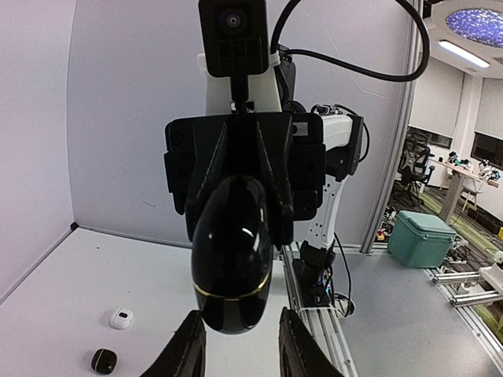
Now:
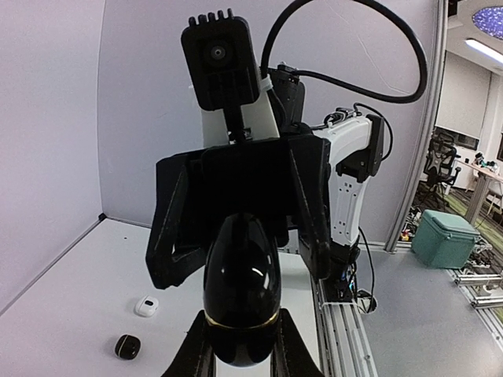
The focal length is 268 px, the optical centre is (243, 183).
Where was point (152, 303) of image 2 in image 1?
[127, 315]
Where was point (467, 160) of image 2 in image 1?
[440, 159]
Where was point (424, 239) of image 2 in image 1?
[400, 240]
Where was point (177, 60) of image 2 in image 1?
[146, 64]
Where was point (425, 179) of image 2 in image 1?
[399, 178]
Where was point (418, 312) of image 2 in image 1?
[397, 314]
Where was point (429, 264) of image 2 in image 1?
[406, 264]
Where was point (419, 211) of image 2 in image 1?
[394, 210]
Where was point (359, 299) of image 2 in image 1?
[337, 302]
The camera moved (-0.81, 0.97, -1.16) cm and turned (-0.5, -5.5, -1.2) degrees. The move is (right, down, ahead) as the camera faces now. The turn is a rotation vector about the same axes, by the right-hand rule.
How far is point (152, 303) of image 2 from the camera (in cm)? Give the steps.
Same point in image 1: (127, 315)
Lens distortion: too large to triangulate
Depth ≈ 53.6 cm
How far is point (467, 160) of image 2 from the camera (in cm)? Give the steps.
Same point in image 1: (440, 159)
Lens distortion: too large to triangulate
Depth ≈ 312.6 cm
